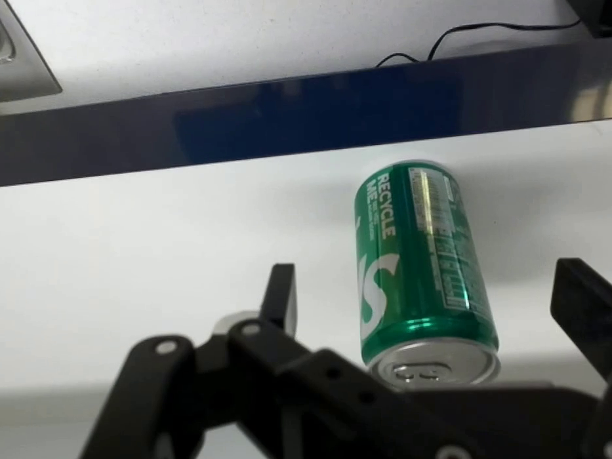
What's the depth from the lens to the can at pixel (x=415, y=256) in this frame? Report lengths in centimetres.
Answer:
It's about 20.2cm away.
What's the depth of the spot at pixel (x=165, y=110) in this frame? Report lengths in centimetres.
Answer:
Roughly 29.4cm.
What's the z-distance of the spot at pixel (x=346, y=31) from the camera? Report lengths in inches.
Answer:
Somewhere near 33.8in.
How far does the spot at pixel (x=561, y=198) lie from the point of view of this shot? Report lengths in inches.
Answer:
It's 10.2in away.
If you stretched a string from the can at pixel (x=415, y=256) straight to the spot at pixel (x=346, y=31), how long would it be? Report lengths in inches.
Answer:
roughly 29.6in
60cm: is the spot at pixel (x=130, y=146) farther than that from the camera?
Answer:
nope
